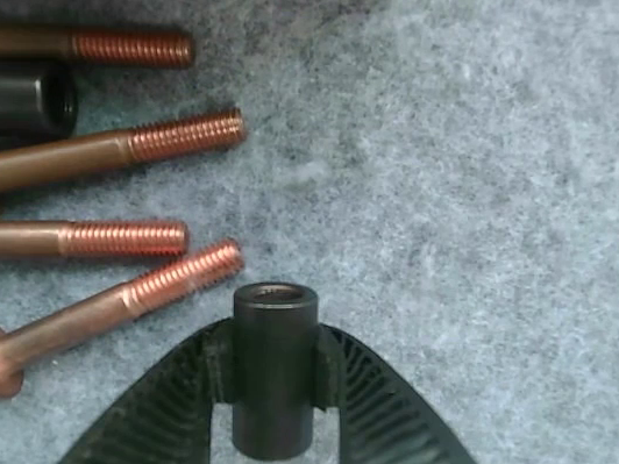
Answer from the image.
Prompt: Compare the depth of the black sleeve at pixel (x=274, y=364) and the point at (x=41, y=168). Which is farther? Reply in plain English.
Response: Farther: the point at (x=41, y=168)

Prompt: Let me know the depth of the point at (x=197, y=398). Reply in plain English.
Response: Close to 10.0cm.

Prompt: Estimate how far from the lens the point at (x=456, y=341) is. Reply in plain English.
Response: Roughly 13.7cm.

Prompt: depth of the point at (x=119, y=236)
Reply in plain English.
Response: It's roughly 13.5cm from the lens.

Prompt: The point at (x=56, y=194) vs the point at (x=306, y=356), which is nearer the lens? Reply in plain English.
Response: Going with the point at (x=306, y=356).

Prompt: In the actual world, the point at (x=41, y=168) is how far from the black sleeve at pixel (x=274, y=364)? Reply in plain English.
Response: Close to 7.6cm.

